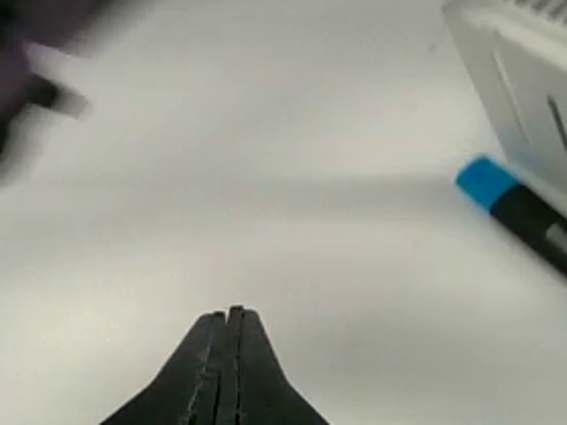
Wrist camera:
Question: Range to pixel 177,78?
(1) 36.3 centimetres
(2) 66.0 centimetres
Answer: 2

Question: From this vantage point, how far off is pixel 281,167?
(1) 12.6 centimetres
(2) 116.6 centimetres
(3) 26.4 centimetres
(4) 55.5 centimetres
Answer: 4

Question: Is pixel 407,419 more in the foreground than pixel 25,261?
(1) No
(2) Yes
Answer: 2

